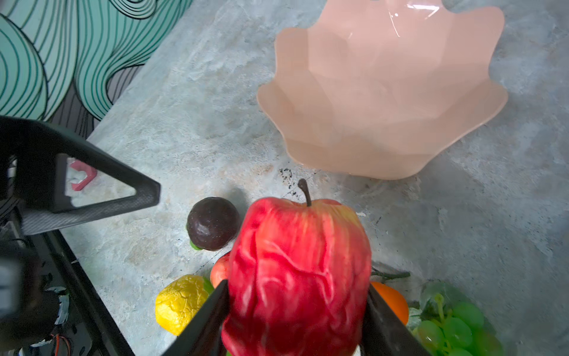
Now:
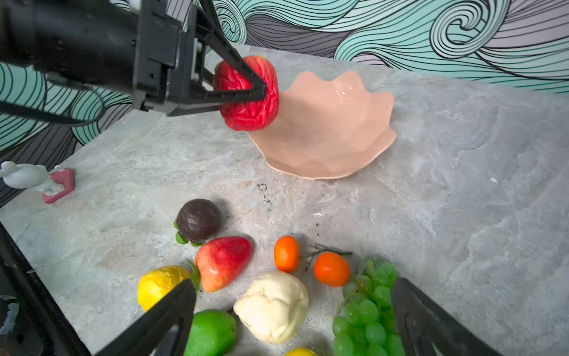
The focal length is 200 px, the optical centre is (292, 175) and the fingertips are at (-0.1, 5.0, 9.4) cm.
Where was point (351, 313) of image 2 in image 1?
out of view
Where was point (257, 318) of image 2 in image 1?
out of view
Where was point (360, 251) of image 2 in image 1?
[422, 272]
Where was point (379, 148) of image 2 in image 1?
[471, 122]
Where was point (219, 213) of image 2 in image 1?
[235, 212]
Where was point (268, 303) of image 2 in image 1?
out of view
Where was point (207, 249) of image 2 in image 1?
[221, 269]
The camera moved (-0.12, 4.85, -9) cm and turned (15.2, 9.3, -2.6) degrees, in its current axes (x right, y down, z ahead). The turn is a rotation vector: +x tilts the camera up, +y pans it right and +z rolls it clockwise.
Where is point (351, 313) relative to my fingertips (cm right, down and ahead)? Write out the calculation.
Match in image 1: out of view, so can't triangulate
Estimated depth ≈ 20.1 cm
Right of the camera ≈ 5.9 cm
Down from the camera ≈ 13.0 cm
From the fingertips = (right, down, depth) - fingertips = (5.9, 13.0, 20.1) - (-0.1, 5.0, 9.4) = (6.0, 8.0, 10.7) cm
If I closed now, would that point be between the fingertips? no
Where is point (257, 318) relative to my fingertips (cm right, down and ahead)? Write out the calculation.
Match in image 1: out of view, so can't triangulate
Estimated depth ≈ 19.8 cm
Right of the camera ≈ -3.5 cm
Down from the camera ≈ 13.3 cm
From the fingertips = (right, down, depth) - fingertips = (-3.5, 13.3, 19.8) - (-0.1, 5.0, 9.4) = (-3.4, 8.3, 10.4) cm
If I closed now, would that point be between the fingertips? no
